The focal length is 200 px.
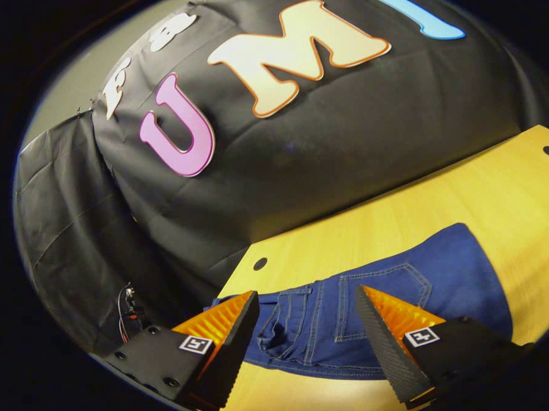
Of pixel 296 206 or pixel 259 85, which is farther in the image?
pixel 296 206

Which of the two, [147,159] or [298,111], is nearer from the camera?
[298,111]

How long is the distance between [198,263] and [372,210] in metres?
0.77

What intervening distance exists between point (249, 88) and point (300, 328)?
0.58 meters

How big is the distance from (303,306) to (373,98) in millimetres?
486

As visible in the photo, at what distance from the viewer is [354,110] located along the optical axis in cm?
34.4

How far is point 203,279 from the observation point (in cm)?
85.8

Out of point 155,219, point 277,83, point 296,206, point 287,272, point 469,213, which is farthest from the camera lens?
point 155,219

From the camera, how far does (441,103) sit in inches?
9.53

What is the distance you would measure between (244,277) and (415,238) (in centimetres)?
47.8

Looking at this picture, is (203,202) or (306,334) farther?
(203,202)

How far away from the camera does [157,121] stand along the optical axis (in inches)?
19.54

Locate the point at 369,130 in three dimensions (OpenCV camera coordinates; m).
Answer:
(0.197, -0.186, 0.357)

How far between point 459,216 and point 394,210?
16.6cm

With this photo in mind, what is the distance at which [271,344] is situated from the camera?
254mm

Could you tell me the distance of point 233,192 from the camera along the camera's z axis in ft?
1.89

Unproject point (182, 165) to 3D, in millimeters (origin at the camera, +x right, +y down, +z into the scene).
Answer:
(-303, -145, 573)

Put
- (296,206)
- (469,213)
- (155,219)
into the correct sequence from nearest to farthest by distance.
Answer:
(469,213) < (296,206) < (155,219)

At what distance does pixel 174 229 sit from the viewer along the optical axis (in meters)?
0.75

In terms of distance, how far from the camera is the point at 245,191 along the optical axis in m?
0.56

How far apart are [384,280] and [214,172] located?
0.52 metres

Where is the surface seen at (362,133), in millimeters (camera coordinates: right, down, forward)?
(184, -181, 366)

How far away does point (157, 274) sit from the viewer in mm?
713
